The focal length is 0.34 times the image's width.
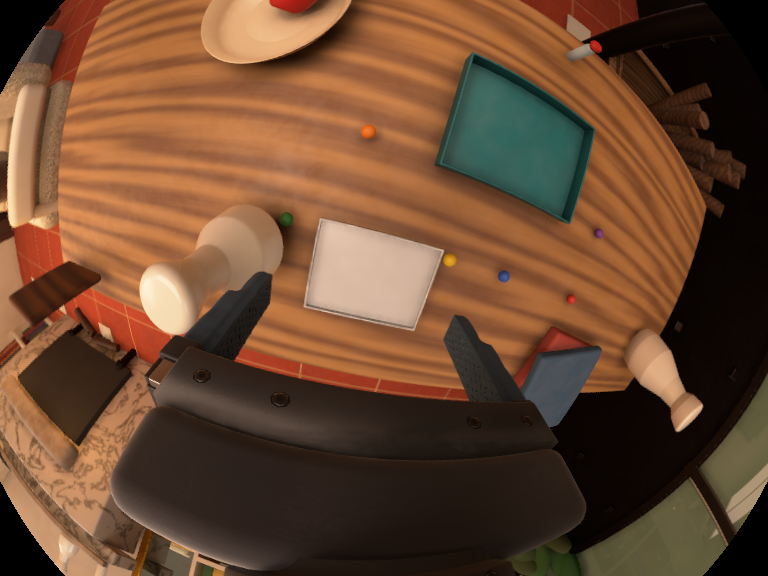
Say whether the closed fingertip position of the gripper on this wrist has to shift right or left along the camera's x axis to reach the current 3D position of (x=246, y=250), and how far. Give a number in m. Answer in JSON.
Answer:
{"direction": "left", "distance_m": 0.130}

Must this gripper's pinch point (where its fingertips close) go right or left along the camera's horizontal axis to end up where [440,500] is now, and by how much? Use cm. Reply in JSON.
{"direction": "right", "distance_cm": 2.3}

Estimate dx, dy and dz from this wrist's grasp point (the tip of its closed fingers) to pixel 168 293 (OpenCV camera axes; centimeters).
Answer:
(-14.5, -0.9, -0.9)

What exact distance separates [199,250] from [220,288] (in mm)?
43

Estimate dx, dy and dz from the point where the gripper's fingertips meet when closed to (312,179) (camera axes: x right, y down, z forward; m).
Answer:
(-0.084, -0.160, 0.169)

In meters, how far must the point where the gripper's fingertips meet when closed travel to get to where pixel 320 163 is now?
0.25

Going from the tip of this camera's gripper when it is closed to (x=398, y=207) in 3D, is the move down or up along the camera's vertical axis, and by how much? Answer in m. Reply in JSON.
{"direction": "up", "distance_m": 0.124}

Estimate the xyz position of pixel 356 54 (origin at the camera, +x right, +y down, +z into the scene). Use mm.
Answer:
(-37, -317, 250)

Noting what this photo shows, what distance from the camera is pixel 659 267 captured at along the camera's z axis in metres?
0.41

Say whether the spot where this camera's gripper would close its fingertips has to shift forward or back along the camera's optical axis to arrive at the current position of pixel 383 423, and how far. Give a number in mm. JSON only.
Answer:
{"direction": "back", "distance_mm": 96}

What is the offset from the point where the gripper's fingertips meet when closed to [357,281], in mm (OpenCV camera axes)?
(-27, -22, 229)

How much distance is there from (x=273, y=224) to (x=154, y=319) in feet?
0.59

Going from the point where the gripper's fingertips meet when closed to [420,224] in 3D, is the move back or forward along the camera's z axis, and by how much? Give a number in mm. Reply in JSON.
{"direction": "forward", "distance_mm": 204}

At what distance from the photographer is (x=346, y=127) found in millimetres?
295

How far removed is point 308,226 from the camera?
1.139 ft

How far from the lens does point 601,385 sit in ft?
1.87

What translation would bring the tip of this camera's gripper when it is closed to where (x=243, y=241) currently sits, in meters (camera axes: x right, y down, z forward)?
(-0.133, -0.061, 0.086)

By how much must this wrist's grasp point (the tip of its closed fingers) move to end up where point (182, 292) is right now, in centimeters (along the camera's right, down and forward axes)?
(-13.2, -1.0, -0.5)

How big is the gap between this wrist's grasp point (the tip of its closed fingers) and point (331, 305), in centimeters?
25.3
